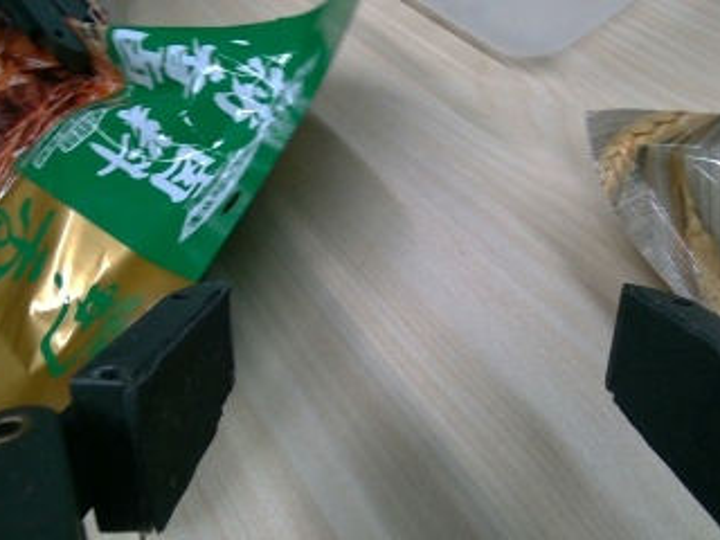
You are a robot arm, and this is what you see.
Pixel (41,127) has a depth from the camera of 19.3 cm.
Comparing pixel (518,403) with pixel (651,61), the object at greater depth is pixel (651,61).
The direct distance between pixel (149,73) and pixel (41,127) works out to 4.8 cm.
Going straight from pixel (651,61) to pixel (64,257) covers 22.0 cm.
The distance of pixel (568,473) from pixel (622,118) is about 9.4 cm.
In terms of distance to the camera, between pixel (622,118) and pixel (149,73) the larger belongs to pixel (149,73).
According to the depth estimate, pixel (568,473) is 11.9 cm from the camera.
